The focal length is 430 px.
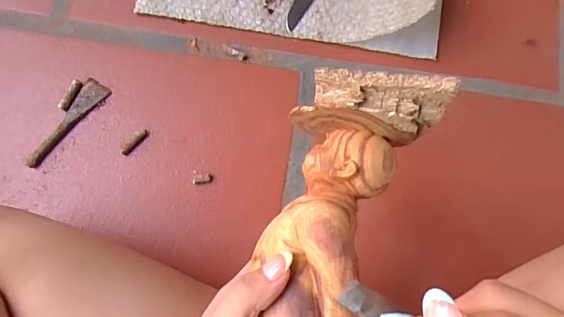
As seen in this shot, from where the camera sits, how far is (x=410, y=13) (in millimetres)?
398

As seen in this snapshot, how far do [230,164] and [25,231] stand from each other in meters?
0.176

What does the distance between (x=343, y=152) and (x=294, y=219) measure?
4.7 cm

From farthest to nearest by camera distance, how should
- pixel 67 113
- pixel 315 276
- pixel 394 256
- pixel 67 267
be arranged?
pixel 67 113 → pixel 394 256 → pixel 67 267 → pixel 315 276

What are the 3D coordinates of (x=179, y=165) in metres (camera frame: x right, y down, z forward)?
(-0.097, 0.007, 0.403)

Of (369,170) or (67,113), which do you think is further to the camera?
(67,113)

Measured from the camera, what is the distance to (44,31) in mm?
448

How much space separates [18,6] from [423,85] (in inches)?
17.77

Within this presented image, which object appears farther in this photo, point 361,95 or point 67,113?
point 67,113

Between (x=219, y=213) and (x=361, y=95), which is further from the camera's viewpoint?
(x=219, y=213)

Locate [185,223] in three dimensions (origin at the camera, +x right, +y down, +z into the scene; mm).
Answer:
(-88, 59, 388)

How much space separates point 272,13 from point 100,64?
185mm

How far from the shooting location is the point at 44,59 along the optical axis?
438 millimetres

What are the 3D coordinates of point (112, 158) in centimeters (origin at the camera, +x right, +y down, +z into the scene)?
(-16.1, 0.0, 40.4)

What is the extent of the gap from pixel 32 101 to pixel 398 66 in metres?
0.370

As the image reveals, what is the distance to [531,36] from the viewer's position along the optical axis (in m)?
0.441

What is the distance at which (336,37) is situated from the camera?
1.408ft

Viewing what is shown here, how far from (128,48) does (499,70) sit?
0.381 meters

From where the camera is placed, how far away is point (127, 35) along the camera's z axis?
444mm

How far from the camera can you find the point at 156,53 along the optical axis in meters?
0.438

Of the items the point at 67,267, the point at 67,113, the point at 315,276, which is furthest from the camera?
the point at 67,113

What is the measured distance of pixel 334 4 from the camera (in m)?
0.442

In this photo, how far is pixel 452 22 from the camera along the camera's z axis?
44.2 cm
